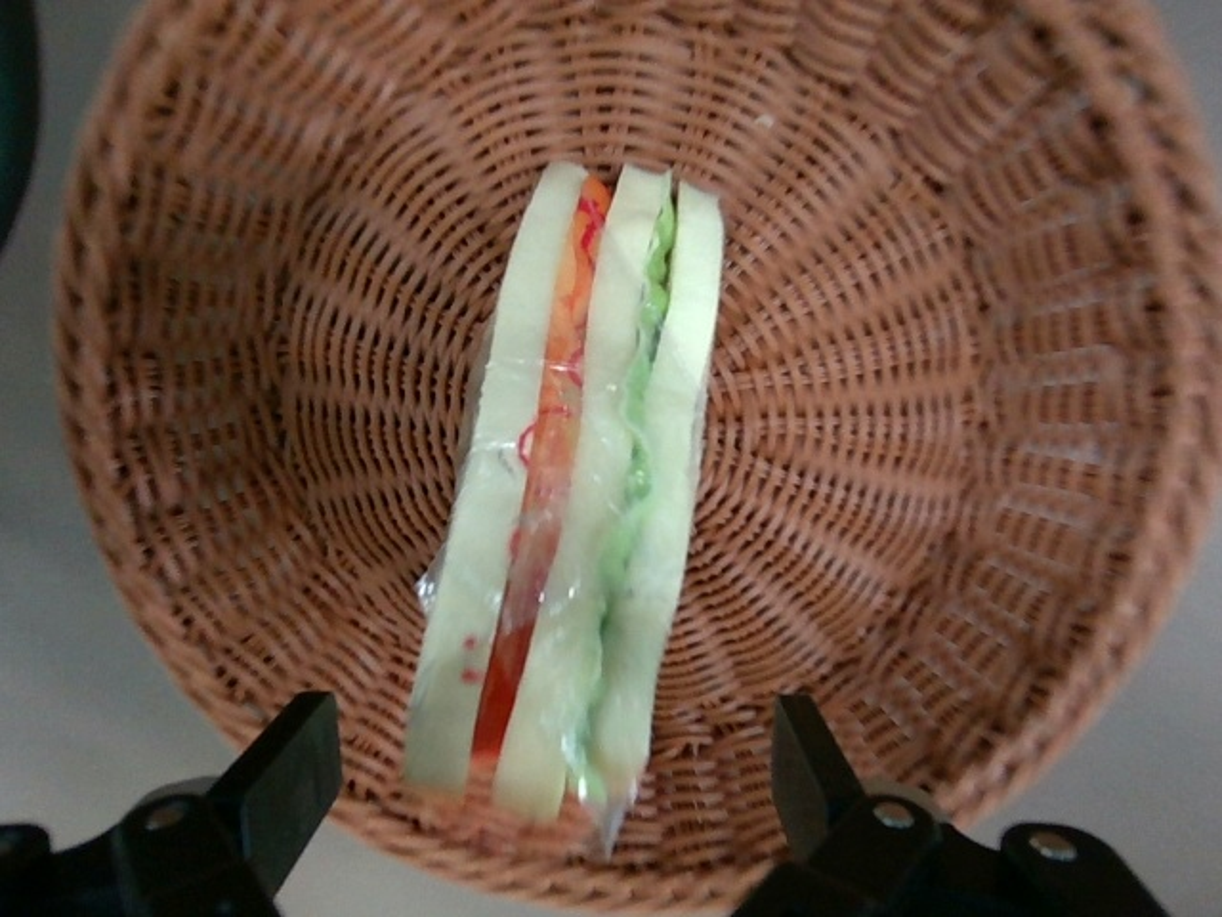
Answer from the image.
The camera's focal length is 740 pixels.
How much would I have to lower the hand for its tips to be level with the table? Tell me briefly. The tips are 3.8 inches up.
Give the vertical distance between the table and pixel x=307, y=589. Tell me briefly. Its height is 0.8 inches.
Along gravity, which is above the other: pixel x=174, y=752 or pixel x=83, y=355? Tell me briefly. Pixel x=83, y=355 is higher.
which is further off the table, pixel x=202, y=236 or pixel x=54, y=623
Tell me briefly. Pixel x=202, y=236 is higher.
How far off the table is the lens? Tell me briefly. The camera is at 9.3 inches.
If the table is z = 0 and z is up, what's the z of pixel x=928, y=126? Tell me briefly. Its height is 0.9 inches.
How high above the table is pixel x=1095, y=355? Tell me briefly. It's 1.6 inches up.
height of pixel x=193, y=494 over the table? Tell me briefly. Its height is 1.5 inches.
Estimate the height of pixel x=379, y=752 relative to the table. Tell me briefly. Its height is 1.6 inches.
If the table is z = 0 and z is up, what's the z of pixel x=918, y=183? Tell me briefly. Its height is 0.6 inches.
